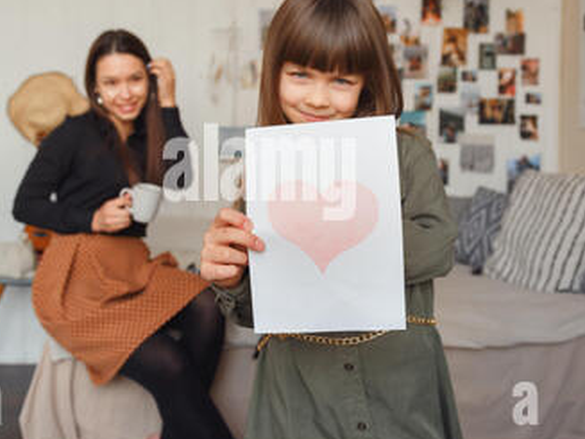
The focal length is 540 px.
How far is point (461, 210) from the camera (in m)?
2.451
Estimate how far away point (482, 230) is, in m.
2.270
